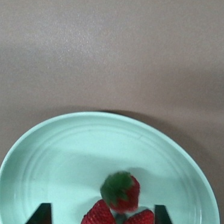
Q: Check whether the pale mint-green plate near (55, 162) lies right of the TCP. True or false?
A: False.
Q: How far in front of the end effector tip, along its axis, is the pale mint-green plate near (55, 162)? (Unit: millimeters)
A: 57 millimeters.
